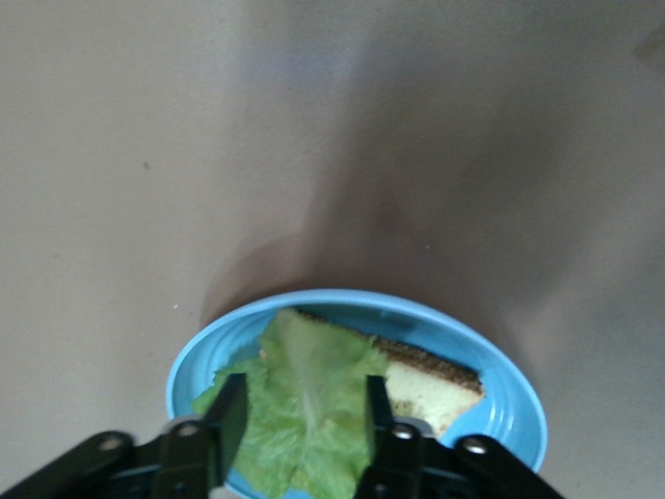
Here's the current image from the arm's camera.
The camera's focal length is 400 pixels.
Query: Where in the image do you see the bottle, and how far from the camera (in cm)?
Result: bottle not visible
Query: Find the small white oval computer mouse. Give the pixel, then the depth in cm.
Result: small white oval computer mouse not found
Query: Locate the blue plate and estimate the distance from the camera (cm).
Result: (x=499, y=401), 20.1 centimeters
